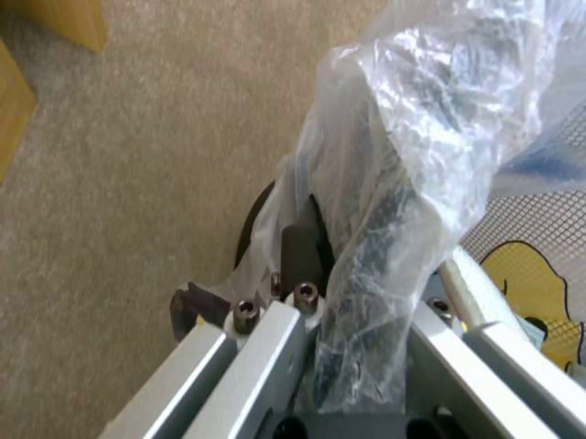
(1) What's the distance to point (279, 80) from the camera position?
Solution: ~0.500 m
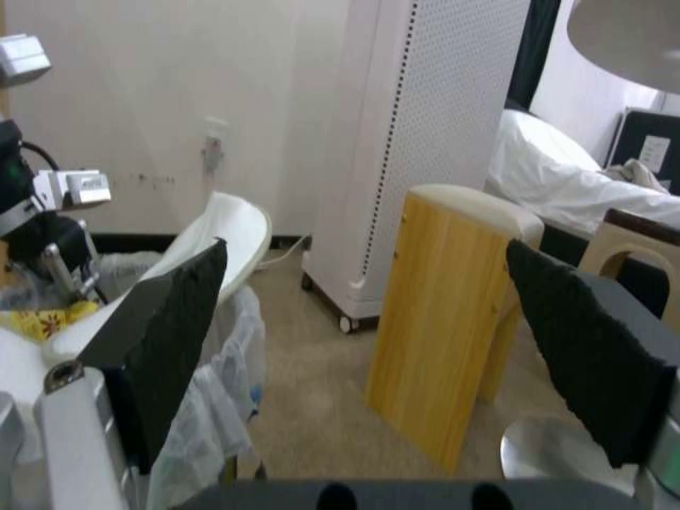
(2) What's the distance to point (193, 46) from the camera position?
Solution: ~1.103 m
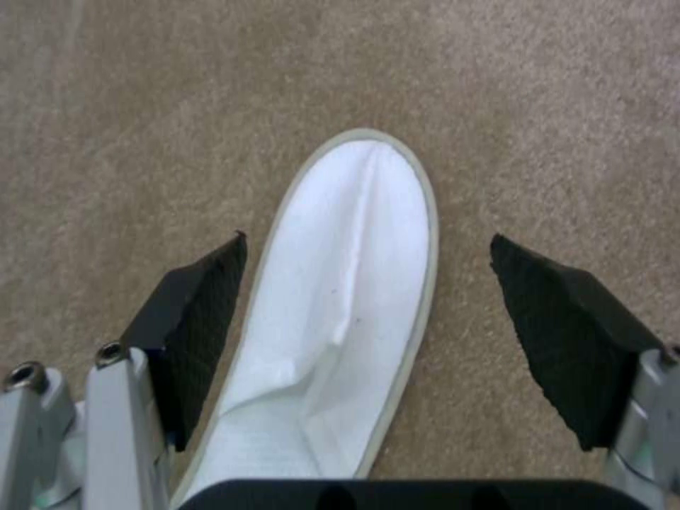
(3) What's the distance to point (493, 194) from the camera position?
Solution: ~0.230 m
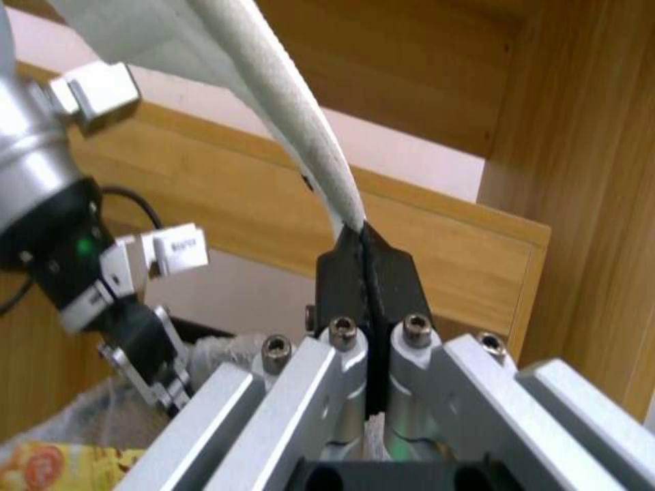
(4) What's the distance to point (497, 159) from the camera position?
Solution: ~0.604 m
